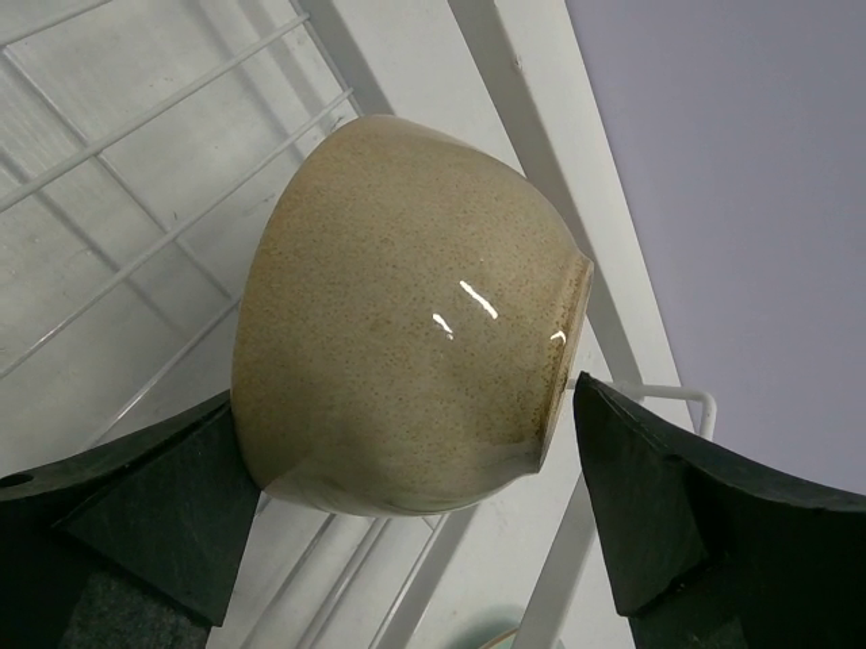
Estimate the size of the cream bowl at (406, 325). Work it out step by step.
True size ≈ 8.7 cm
Opposite edges: (357, 515), (459, 142)
Size in pixels = sqrt((459 - 357)^2 + (515 - 142)^2) = 387 px
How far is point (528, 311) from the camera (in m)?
0.11
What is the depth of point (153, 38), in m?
0.18
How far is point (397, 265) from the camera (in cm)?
10.2
